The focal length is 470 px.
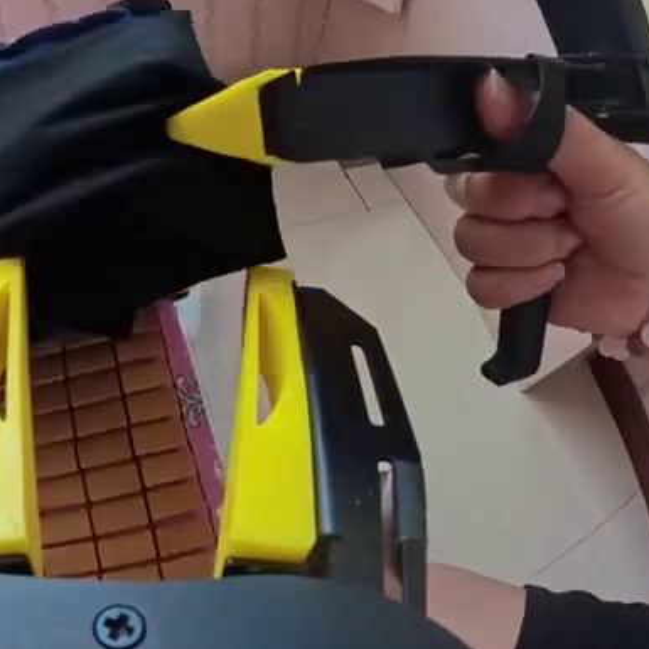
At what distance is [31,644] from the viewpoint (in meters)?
0.041

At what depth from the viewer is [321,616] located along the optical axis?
0.184ft

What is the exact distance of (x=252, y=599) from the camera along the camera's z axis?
55 mm

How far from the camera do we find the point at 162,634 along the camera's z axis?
1.88 inches

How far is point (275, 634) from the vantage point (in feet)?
0.172
